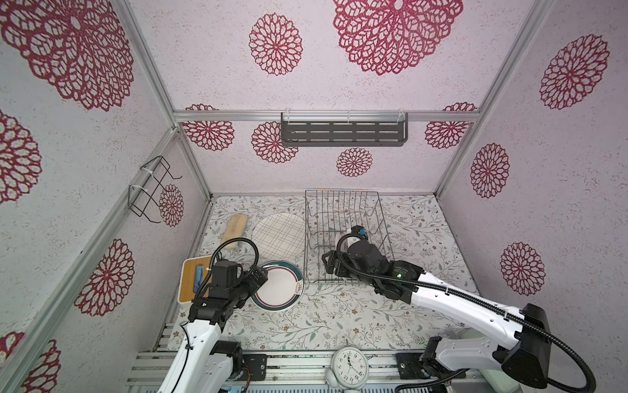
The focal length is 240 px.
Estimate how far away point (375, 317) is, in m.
0.860
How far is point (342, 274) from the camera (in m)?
0.664
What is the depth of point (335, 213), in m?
1.150
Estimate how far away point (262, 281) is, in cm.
73.0
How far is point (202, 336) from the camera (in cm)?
50.4
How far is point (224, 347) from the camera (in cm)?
66.4
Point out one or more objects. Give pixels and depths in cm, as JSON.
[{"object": "cream plate blue grid lines", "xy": [277, 236], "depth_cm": 107.3}]
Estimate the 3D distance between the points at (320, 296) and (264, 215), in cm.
46.2
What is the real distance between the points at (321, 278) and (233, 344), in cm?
39.1
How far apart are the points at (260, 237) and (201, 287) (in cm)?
47.0
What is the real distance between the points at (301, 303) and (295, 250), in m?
0.227
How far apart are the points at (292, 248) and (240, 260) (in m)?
0.219
